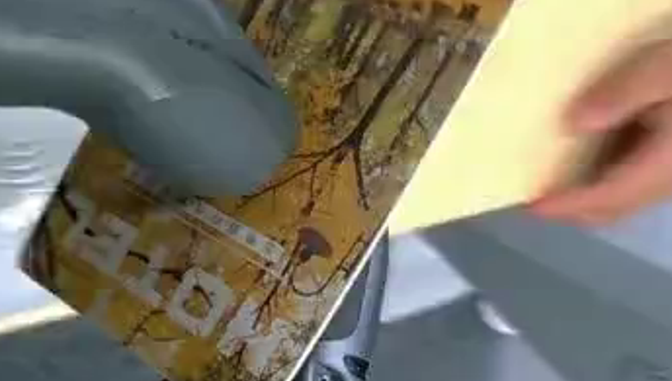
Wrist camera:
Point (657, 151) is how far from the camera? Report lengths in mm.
435 millimeters
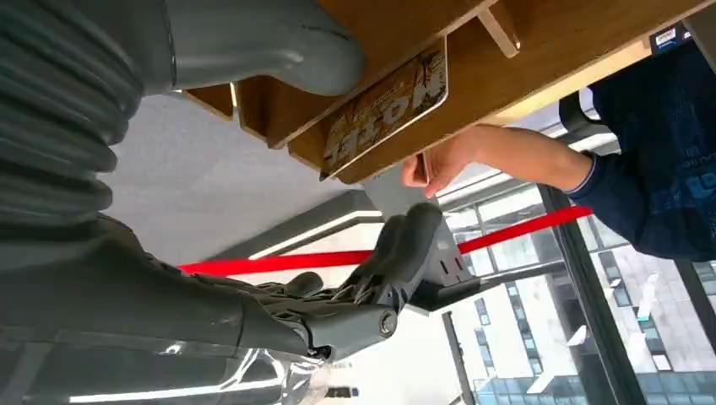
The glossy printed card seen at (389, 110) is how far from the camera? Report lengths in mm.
112 millimeters
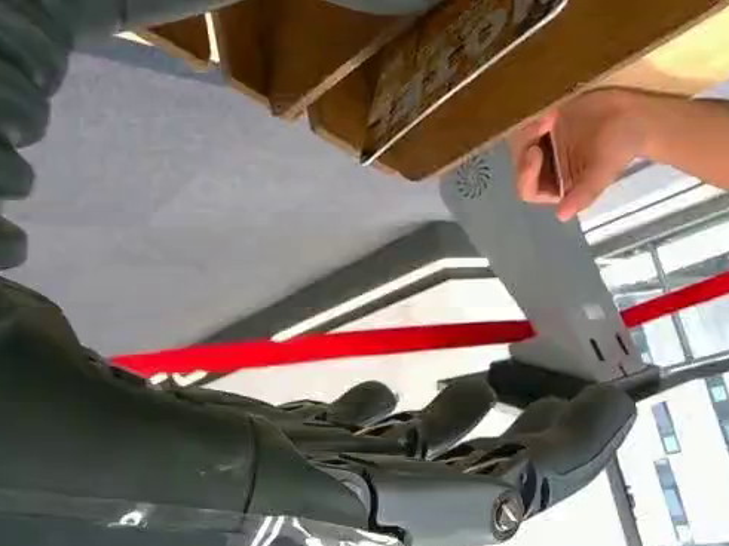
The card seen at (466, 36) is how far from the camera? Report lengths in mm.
114 millimeters
